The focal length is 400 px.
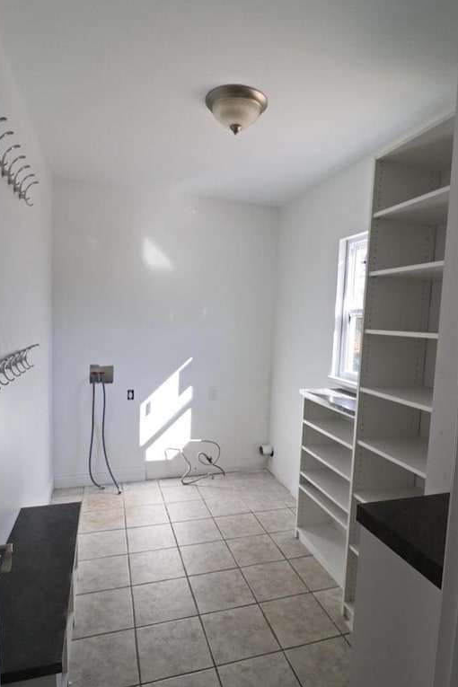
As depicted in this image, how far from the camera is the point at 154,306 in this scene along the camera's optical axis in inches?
146

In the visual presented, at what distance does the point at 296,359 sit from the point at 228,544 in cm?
161

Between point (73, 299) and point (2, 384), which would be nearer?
point (2, 384)

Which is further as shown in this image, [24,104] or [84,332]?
[84,332]

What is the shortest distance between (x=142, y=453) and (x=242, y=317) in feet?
5.28

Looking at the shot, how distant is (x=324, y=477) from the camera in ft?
9.07

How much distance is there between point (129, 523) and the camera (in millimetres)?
2985

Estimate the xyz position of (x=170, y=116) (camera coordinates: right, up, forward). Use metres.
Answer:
(-0.32, 1.23, 2.23)

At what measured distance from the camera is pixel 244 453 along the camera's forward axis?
4.07 metres

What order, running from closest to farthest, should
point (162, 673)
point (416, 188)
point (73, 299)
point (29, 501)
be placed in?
point (162, 673) < point (416, 188) < point (29, 501) < point (73, 299)

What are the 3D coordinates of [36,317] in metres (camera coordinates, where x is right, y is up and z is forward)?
(-1.30, 0.17, 2.73)

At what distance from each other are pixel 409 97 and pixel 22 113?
6.43ft

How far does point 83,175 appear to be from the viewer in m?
3.28

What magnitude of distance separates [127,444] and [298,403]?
1620mm

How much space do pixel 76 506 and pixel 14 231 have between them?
5.09 ft

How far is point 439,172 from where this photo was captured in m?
2.10

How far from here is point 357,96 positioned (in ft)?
6.48

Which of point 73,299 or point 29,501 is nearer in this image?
point 29,501

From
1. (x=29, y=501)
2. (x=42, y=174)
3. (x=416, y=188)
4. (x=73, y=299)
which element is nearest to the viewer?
(x=416, y=188)

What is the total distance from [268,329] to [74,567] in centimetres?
269

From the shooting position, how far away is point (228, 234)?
12.7 ft

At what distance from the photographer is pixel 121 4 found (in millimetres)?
1479

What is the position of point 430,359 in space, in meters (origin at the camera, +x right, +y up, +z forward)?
(1.08, -0.09, 2.14)
